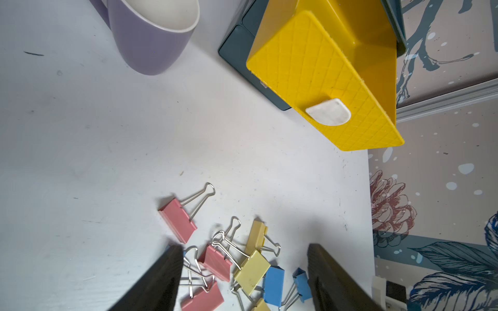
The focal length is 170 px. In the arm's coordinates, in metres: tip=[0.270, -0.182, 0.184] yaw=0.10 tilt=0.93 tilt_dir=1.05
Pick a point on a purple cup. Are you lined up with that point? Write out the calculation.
Purple cup: at (153, 26)
Where the gripper would land if lowered straight down: (168, 221)
Offset right in the picture ≈ -0.051 m
Offset up in the picture ≈ 0.169 m
Picture right, in the arm's axes = (cos(yaw), sin(yaw)) = (cos(0.10), sin(0.10)) = (0.995, 0.100)
Picture up, in the arm's axes = (-sin(yaw), cos(yaw)) = (-0.100, 0.995)
Move = offset right * picture right + offset up * picture up = -0.051 * (0.995, 0.100) + 0.169 * (-0.100, 0.995) = (-0.068, 0.163) m
Target = tip + move = (0.270, -0.182) + (-0.068, 0.163) = (0.202, -0.019) m
Distance to move = sqrt((-0.068)^2 + 0.163^2) = 0.177 m
Lined up (within 0.02 m)? 0.177 >= 0.02, so no
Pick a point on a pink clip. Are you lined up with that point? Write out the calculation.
Pink clip: at (179, 220)
Where the gripper would land if lowered straight down: (168, 221)
Offset right in the picture ≈ 0.015 m
Offset up in the picture ≈ -0.001 m
Picture right, in the arm's axes = (cos(yaw), sin(yaw)) = (cos(0.10), sin(0.10)) = (0.995, 0.100)
Picture up, in the arm's axes = (-sin(yaw), cos(yaw)) = (-0.100, 0.995)
Move = offset right * picture right + offset up * picture up = 0.015 * (0.995, 0.100) + (-0.001) * (-0.100, 0.995) = (0.015, 0.001) m
Target = tip + move = (0.270, -0.182) + (0.015, 0.001) = (0.285, -0.181) m
Distance to move = sqrt(0.015^2 + 0.001^2) = 0.015 m
Lined up (within 0.02 m)? 0.015 < 0.02, so yes
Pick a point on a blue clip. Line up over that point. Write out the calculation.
Blue clip: at (274, 279)
Where the gripper would land if lowered straight down: (168, 221)
Offset right in the picture ≈ 0.180 m
Offset up in the picture ≈ -0.100 m
Picture right, in the arm's axes = (cos(yaw), sin(yaw)) = (cos(0.10), sin(0.10)) = (0.995, 0.100)
Picture up, in the arm's axes = (-sin(yaw), cos(yaw)) = (-0.100, 0.995)
Move = offset right * picture right + offset up * picture up = 0.180 * (0.995, 0.100) + (-0.100) * (-0.100, 0.995) = (0.189, -0.082) m
Target = tip + move = (0.270, -0.182) + (0.189, -0.082) = (0.459, -0.264) m
Distance to move = sqrt(0.189^2 + (-0.082)^2) = 0.206 m
Already lined up (within 0.02 m)? 0.206 >= 0.02, so no
